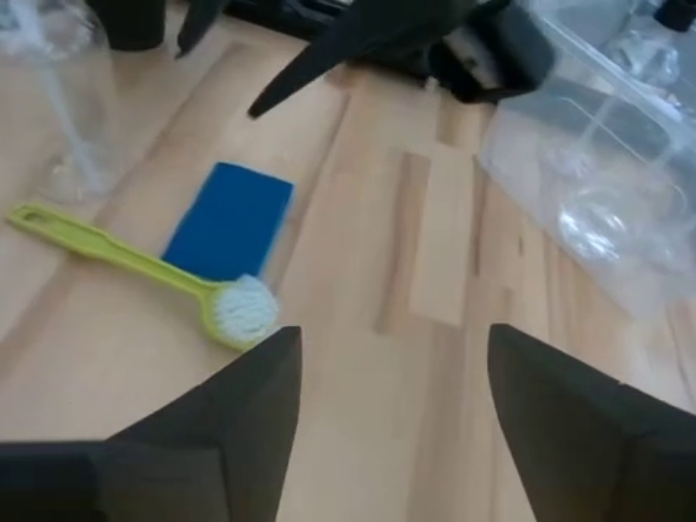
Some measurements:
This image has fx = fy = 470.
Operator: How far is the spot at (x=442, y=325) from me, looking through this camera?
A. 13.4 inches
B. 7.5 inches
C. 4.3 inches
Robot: A
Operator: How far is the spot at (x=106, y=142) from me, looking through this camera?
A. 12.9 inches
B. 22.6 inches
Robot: A
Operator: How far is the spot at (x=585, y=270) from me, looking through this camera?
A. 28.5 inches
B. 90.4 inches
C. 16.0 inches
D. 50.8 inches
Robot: C
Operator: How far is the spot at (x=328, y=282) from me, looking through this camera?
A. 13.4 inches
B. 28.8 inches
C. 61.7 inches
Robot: A
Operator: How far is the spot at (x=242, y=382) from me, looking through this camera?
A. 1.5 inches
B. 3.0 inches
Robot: B
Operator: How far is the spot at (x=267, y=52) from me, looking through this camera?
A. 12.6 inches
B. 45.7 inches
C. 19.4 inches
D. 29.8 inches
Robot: C
